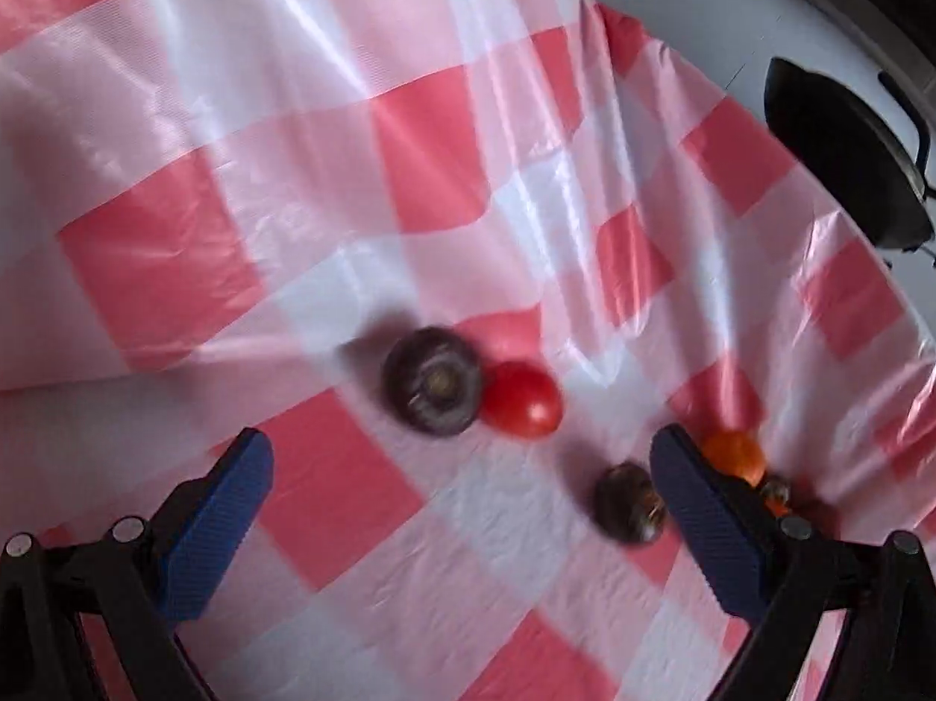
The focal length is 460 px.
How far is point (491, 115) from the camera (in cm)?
17.5
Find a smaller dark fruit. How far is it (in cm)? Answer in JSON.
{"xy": [629, 503], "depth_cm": 17.8}
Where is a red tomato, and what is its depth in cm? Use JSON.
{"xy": [523, 400], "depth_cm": 18.4}
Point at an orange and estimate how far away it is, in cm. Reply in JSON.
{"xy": [733, 456], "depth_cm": 22.5}
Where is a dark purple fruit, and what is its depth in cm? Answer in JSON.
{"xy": [433, 381], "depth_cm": 16.7}
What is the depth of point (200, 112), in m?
0.11
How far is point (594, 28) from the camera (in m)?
0.24
